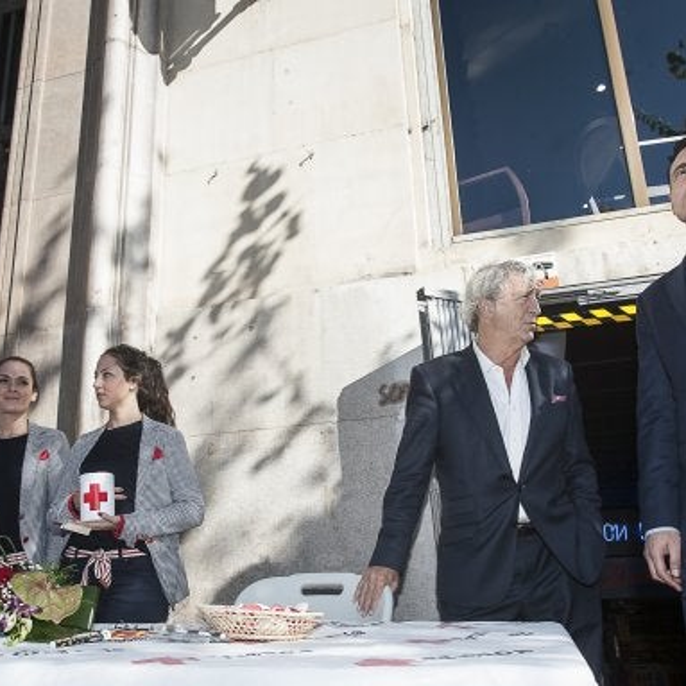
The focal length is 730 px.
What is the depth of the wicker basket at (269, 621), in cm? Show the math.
Opposite edges: (204, 621), (322, 621)
Real span ≈ 23.9 cm
Apparent span = 322 - 204 = 118 px
Depth = focal length · real span / apparent span = 730 · 23.9 / 118 = 147.9 cm
